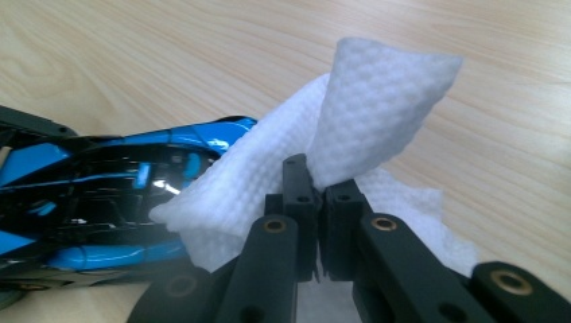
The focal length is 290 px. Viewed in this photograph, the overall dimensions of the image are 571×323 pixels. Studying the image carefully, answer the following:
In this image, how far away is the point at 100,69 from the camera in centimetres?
20.6

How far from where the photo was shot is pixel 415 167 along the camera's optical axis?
0.136 meters

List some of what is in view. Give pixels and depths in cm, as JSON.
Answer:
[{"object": "toy car", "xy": [101, 202], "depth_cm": 10.7}, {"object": "white wet wipe", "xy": [337, 141], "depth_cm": 8.6}]

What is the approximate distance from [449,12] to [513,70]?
0.199 ft

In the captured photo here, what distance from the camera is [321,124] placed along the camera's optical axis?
0.296ft

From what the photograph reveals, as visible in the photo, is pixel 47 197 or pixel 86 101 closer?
pixel 47 197

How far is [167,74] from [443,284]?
0.194m

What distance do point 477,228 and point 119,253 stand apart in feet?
0.460

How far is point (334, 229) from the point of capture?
0.248ft

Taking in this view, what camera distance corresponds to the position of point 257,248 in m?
0.062

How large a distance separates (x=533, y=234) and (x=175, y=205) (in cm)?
13.5

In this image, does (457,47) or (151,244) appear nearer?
(151,244)

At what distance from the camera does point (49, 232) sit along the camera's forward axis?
109 millimetres

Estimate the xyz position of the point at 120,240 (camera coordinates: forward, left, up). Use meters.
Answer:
(0.106, 0.060, -0.029)

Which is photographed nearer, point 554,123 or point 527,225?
point 527,225

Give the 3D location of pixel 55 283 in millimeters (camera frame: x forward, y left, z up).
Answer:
(116, 91, -48)

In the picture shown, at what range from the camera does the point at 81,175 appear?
113 millimetres

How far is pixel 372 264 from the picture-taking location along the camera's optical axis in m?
0.062
